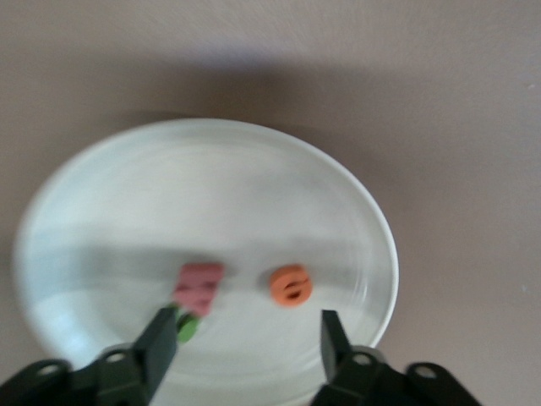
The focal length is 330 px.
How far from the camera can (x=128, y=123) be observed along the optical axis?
0.528ft

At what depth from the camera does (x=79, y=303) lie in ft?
0.622

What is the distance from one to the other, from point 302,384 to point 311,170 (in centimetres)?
14.5

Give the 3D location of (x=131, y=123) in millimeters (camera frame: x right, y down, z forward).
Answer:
(-70, -40, 161)

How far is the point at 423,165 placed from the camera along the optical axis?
0.176 meters

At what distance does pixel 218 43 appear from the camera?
0.148 m

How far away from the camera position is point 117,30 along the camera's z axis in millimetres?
144

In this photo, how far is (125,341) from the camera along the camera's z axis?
207 mm

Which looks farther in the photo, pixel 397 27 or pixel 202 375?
pixel 202 375

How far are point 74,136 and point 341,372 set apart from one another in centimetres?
16.1

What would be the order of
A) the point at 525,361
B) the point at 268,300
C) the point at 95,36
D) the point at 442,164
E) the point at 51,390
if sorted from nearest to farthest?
the point at 51,390 → the point at 95,36 → the point at 442,164 → the point at 268,300 → the point at 525,361

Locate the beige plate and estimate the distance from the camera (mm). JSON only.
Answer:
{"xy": [101, 194], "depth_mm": 165}

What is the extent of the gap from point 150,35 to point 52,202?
0.295ft

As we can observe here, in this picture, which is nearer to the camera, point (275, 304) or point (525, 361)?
point (275, 304)

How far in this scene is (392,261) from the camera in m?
0.171

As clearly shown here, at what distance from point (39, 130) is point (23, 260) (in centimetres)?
6.5

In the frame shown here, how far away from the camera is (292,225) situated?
0.183m

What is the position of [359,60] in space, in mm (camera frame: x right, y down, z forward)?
(41, -68, 153)
